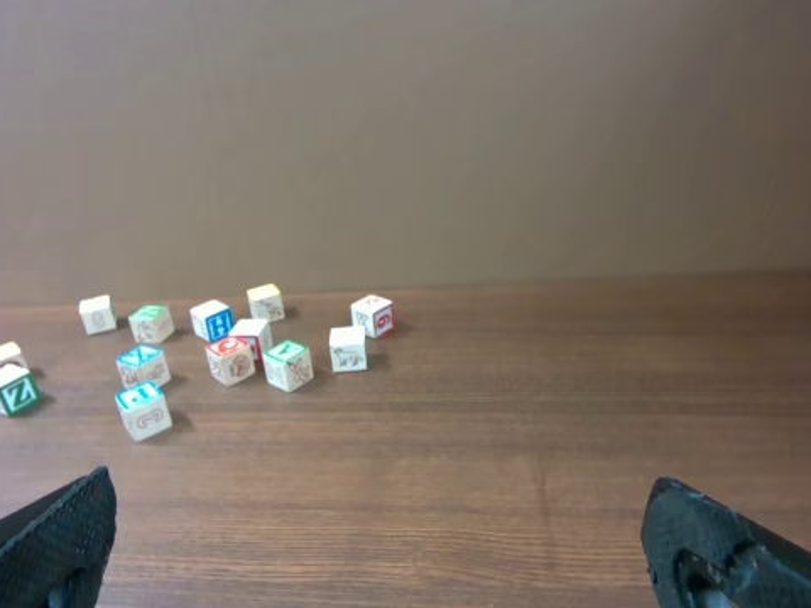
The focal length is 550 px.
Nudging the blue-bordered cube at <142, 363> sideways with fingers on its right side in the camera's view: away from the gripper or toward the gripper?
away from the gripper

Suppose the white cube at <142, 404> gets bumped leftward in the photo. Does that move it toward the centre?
no

